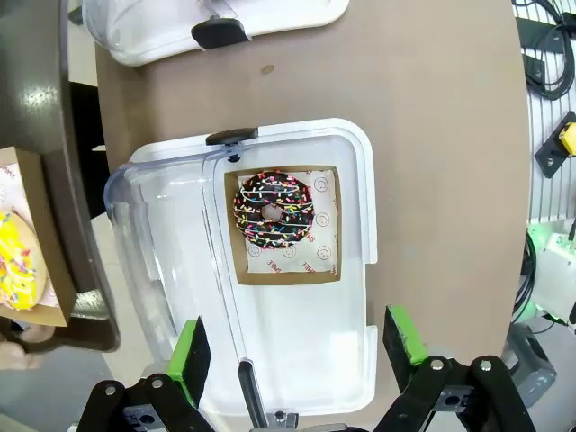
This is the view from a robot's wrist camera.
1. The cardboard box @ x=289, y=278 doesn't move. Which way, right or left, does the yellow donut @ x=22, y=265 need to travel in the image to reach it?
right
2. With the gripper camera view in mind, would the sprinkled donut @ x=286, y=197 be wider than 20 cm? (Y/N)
N.
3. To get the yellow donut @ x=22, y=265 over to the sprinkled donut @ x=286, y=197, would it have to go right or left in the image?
right
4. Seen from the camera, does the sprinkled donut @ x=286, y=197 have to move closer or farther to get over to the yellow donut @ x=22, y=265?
closer
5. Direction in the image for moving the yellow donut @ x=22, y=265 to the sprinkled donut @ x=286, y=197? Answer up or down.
up
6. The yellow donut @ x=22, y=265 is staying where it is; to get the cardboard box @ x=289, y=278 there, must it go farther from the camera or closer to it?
closer
